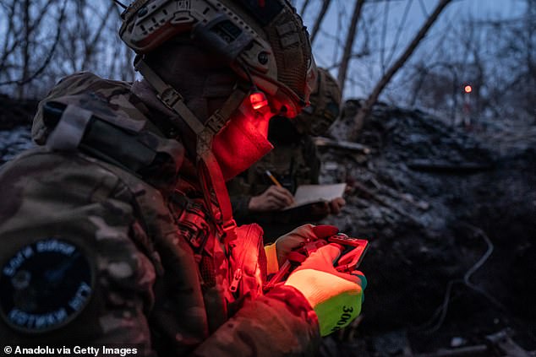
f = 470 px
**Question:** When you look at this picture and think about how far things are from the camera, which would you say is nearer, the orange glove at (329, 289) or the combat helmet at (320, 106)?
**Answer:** The orange glove.

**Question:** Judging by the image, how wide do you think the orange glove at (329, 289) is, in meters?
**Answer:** 0.12 m.

